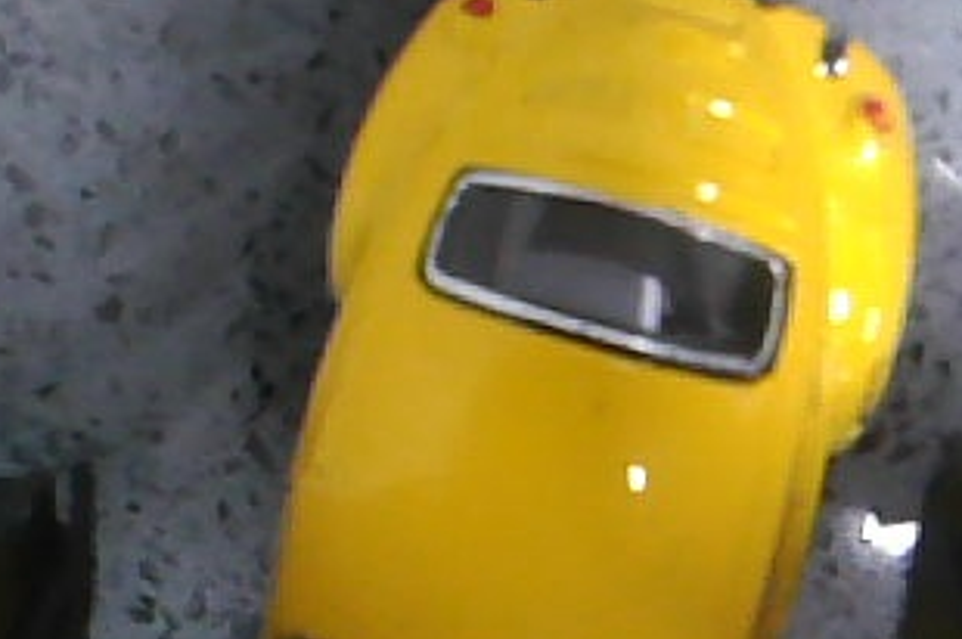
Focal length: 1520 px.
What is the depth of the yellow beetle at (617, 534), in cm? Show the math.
Real size ≈ 3.8 cm
Edges: (298, 458), (796, 577)
Size in pixels = √((796 − 298)² + (577 − 458)²) = 512 px
Depth = focal length × real size ÷ size in pixels = 1520 × 3.8 ÷ 512 = 11.3 cm
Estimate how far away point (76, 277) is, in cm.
15.5
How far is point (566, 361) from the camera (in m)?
0.107
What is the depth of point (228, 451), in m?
0.155
